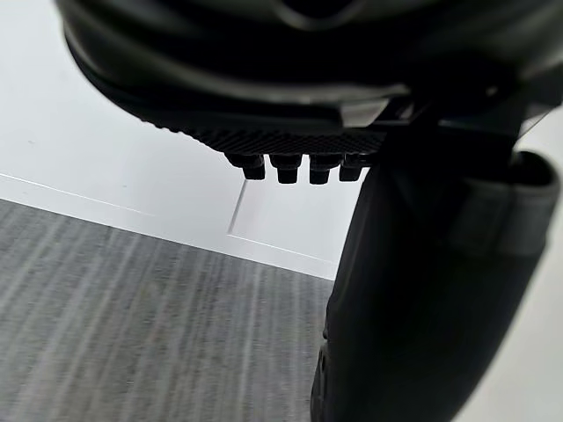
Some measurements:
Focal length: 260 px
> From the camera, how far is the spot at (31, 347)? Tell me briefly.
That's 17.6 in.
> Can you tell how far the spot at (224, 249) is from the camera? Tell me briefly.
Roughly 27.0 in.
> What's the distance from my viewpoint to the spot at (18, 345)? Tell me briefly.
Depth: 17.4 in.
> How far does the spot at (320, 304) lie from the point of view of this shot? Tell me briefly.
28.2 in.
